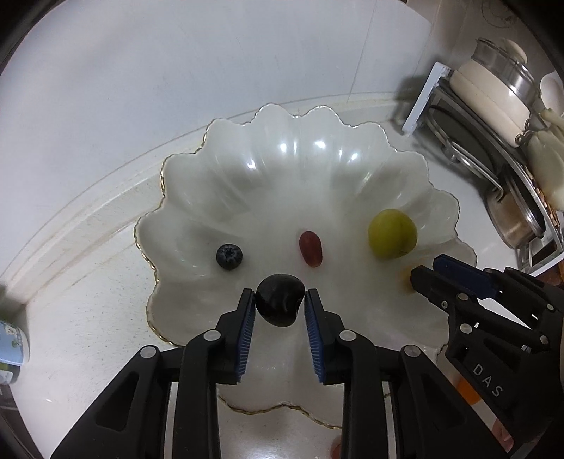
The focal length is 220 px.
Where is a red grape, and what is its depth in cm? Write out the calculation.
Location: (311, 252)
Endpoints: (308, 231), (312, 267)
Span in pixels = sqrt((312 - 308)^2 + (267 - 231)^2) = 36 px
Actual span: about 3.2 cm
Depth = focal length * actual span / span in pixels = 220 * 3.2 / 36 = 19.6 cm
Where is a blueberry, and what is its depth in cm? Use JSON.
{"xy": [229, 256], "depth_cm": 17.5}
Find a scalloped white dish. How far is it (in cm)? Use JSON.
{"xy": [282, 170], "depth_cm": 22.6}
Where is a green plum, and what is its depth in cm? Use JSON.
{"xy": [392, 238], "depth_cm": 17.0}
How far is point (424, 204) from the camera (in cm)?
19.3
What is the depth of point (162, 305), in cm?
11.4
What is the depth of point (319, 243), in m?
0.189
